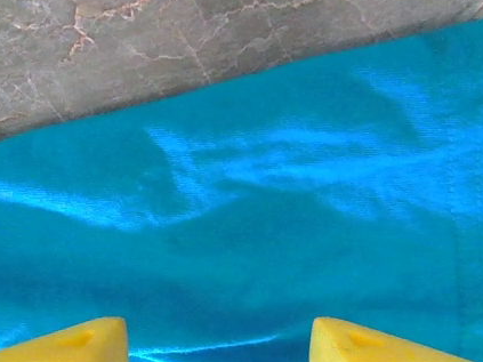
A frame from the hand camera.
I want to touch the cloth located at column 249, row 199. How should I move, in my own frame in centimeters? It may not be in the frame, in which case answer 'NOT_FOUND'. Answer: 0.9 right / 0.7 up / 4.8 forward
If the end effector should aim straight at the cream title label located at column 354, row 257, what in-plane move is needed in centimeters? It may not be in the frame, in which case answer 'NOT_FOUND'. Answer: NOT_FOUND
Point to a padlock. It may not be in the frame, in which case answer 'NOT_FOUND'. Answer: NOT_FOUND
